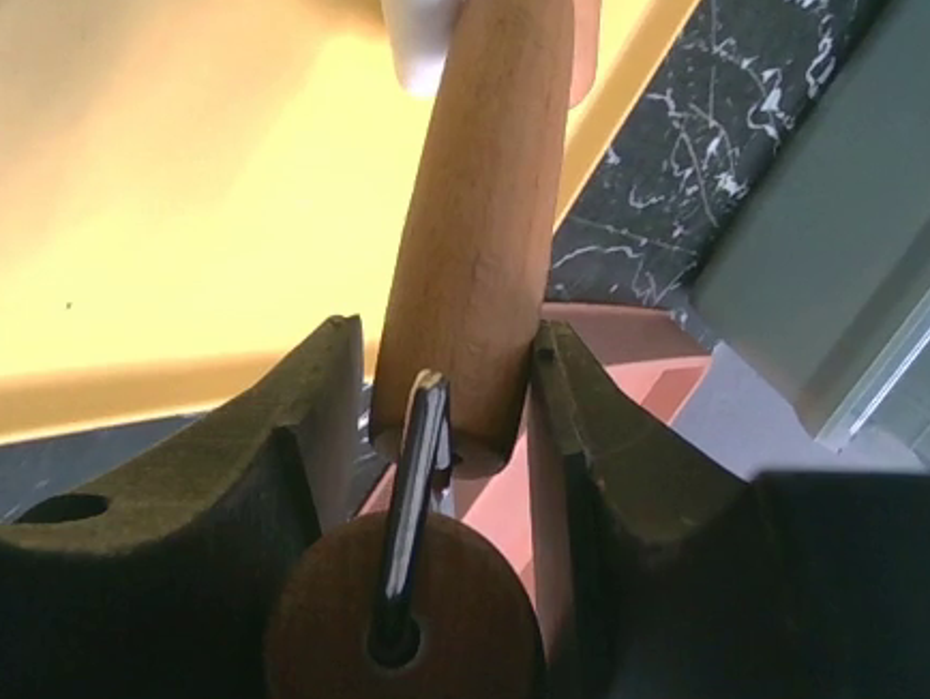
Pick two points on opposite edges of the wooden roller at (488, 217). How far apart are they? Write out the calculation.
Physical size ≈ 2.1 cm
Edge pixels: (413, 204), (552, 229)
Apparent size = √((552 - 413)² + (229 - 204)²) = 141 px
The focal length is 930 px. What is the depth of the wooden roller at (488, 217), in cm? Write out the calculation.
Distance from the camera = focal length × physical size / apparent size = 930 × 2.1 / 141 = 13.9 cm
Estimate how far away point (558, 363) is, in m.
0.12
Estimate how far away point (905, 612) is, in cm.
3.1
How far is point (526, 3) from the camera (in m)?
0.15
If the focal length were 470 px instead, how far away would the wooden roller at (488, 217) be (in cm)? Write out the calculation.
Distance from the camera = focal length × physical size / apparent size = 470 × 2.1 / 141 = 7.0 cm
